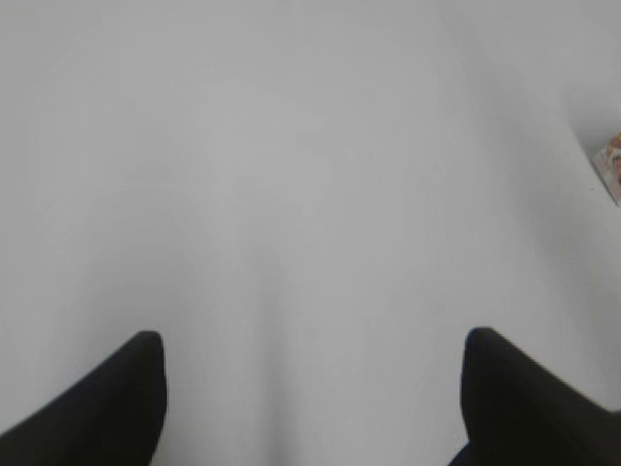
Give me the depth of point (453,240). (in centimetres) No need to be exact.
40 cm

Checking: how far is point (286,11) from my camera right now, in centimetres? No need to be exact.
55 cm

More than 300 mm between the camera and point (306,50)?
Yes

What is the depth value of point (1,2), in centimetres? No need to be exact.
53 cm

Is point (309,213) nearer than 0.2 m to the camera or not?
No

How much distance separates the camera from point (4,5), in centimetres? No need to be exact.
52 cm

